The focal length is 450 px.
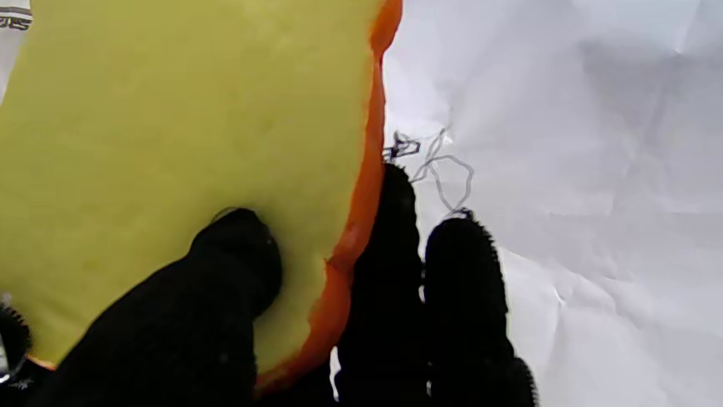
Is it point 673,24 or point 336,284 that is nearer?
point 336,284

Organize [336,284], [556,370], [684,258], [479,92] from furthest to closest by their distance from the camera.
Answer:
[479,92]
[556,370]
[684,258]
[336,284]

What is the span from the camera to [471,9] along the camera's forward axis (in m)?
0.77

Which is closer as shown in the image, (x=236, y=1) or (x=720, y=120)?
(x=236, y=1)

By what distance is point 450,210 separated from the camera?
81.3 cm

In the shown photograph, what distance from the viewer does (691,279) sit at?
0.63 metres

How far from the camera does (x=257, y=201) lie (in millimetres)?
105

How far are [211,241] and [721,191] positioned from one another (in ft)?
2.35

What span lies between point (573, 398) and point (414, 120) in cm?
48.7

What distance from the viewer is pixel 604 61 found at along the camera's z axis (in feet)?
2.39

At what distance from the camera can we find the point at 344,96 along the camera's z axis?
11.0cm

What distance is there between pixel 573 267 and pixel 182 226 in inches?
26.97

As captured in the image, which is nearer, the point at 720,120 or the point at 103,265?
the point at 103,265

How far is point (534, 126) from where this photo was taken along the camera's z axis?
0.77 metres

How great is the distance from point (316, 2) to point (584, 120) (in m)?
0.70

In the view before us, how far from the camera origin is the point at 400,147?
84.9 centimetres

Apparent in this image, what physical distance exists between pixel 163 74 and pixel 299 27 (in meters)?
0.04

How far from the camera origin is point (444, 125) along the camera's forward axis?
2.713 ft

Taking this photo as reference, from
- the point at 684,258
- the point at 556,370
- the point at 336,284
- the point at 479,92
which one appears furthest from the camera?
the point at 479,92

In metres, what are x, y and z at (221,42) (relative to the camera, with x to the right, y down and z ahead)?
(-0.037, -0.042, 0.117)

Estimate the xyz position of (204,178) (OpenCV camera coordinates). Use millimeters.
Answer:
(-39, -6, 108)

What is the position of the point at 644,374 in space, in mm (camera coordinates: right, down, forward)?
(354, 219, 631)

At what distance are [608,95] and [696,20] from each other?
124mm
